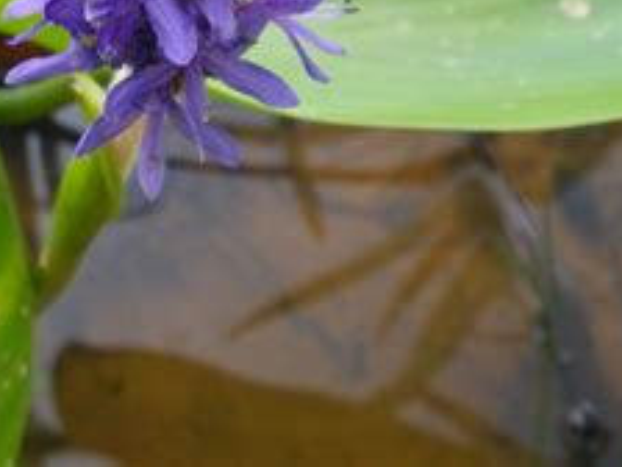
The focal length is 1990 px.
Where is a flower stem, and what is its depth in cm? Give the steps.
Pixel: (84, 201)
Edge pixels: (40, 309), (104, 95)
Size in pixels = √((104 − 40)² + (309 − 95)²) = 223 px
Real size ≈ 3.1 cm
Distance = focal length × real size ÷ size in pixels = 1990 × 3.1 ÷ 223 = 27.7 cm
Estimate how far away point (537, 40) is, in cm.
27.6
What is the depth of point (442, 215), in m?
0.396
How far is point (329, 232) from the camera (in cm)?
39.2
